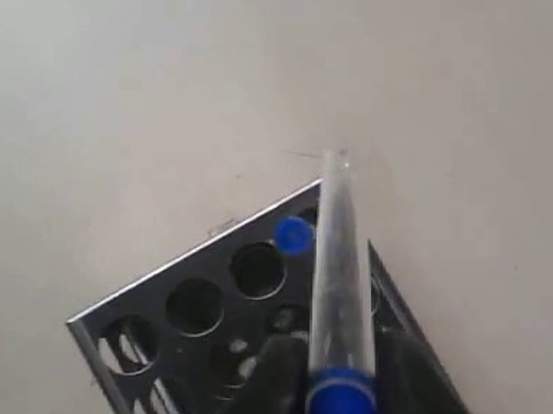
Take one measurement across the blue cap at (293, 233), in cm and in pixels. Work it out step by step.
True size ≈ 1.2 cm
Endpoints: (293, 217), (293, 254)
Size in pixels = 254 - 217 = 37 px
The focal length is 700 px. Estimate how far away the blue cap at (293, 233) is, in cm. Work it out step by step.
Distance = focal length × true size / size in pixels = 700 × 1.2 / 37 = 22.7 cm
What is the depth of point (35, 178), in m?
0.338
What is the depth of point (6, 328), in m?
0.326
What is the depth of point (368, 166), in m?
0.355
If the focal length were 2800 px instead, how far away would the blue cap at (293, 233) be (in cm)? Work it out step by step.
Distance = focal length × true size / size in pixels = 2800 × 1.2 / 37 = 90.8 cm
